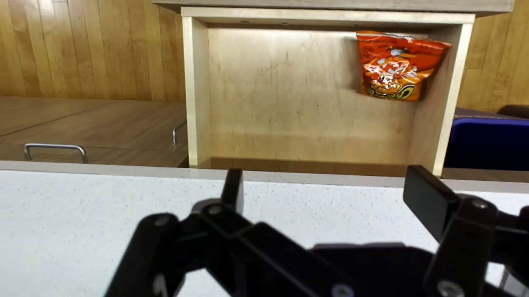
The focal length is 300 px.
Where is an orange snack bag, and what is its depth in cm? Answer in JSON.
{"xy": [399, 58], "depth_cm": 42.4}
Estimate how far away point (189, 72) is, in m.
0.41
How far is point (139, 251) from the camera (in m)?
0.09
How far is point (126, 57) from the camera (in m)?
1.19
